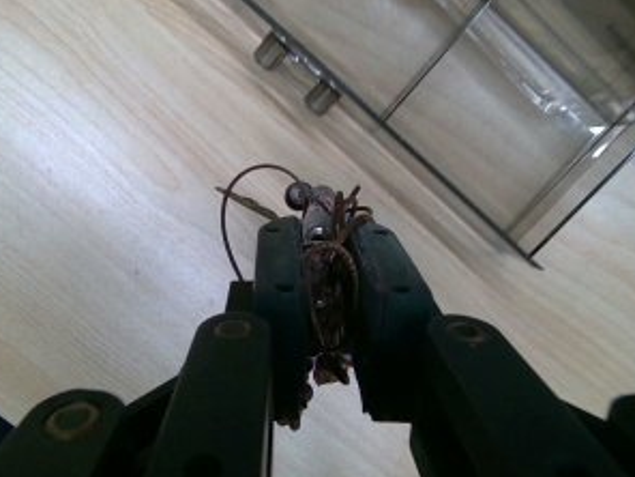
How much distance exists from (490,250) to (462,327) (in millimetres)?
141

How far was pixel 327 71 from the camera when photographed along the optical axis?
0.555 feet

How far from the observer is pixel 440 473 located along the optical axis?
6.8 centimetres

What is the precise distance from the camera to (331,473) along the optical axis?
0.216 m

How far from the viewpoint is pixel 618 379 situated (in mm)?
218

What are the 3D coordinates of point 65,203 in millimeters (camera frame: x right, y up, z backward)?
(-107, 15, -190)

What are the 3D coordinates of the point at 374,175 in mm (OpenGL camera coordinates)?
(23, 26, -197)

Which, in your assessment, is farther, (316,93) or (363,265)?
(316,93)

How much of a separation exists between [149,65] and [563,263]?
0.193 meters

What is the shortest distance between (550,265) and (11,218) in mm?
232

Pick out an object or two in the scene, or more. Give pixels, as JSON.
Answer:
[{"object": "dark bead", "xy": [320, 241]}]

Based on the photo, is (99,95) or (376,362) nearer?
(376,362)

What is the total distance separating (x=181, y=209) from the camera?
0.635 ft

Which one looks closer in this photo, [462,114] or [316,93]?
[316,93]

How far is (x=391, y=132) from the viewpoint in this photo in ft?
0.620

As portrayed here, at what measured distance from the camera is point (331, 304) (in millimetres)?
95

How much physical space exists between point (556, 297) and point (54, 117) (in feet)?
0.743

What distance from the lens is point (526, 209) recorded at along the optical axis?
20.3 cm
